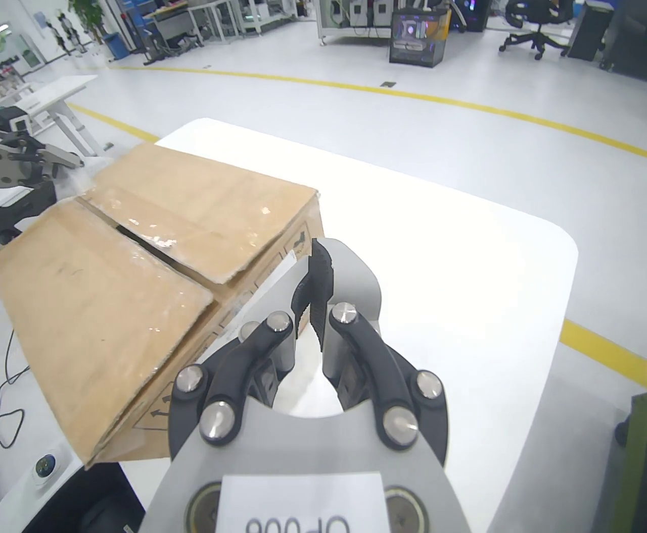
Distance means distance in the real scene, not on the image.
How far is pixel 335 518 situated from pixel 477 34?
14.134 feet

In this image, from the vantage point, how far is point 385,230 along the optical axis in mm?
388

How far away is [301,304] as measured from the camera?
0.109 meters

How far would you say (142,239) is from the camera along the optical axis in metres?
0.217

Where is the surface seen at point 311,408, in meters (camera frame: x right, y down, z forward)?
(-0.001, 0.165, 0.268)

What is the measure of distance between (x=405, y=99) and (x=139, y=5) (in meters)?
4.922

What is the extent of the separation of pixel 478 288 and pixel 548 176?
146.9 cm

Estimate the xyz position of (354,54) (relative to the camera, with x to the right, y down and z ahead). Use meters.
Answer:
(0.477, -2.354, 2.632)

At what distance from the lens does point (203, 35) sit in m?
4.057

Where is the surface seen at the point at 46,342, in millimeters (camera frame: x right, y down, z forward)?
(-199, 61, 170)

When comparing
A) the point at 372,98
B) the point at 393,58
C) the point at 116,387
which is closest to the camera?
the point at 116,387

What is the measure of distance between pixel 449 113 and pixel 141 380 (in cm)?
218.4

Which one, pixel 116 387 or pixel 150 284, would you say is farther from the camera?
pixel 150 284

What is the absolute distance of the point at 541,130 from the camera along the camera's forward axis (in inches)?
56.22

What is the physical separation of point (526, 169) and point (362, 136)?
39.54 inches

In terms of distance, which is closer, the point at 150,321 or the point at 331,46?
the point at 150,321

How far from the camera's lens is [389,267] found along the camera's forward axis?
0.350 meters

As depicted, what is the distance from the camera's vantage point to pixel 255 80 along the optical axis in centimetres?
259.4

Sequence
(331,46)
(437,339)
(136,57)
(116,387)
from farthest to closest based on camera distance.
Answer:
(136,57) → (331,46) → (437,339) → (116,387)

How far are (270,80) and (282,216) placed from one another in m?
3.038

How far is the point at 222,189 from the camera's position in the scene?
24.2 centimetres

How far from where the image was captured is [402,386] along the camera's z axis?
65 mm

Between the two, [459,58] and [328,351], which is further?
[459,58]
